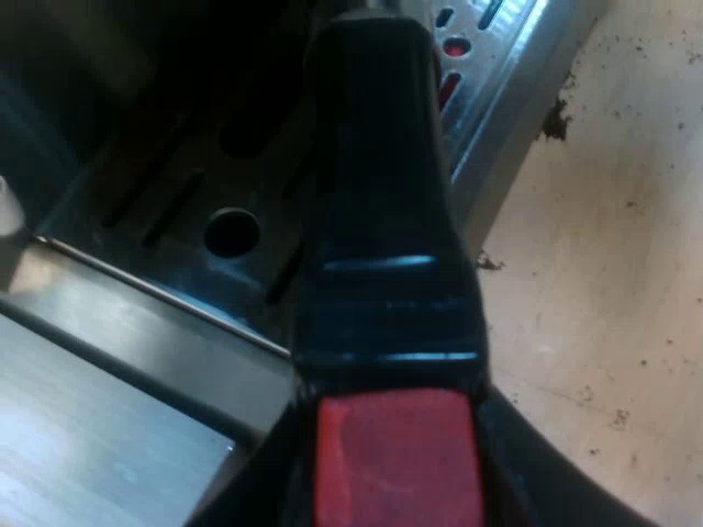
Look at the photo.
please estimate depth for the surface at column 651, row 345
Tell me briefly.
The surface at column 651, row 345 sits about 26.2 cm away.
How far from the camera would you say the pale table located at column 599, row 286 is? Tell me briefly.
About 27.4 cm from the camera.
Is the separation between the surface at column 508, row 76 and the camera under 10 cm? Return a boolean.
False
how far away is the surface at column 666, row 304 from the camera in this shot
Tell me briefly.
I'd estimate 26.9 cm.
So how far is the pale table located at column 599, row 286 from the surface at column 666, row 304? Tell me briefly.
2.6 cm or so.
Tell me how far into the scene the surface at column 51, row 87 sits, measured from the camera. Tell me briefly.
It's roughly 21.2 cm from the lens.
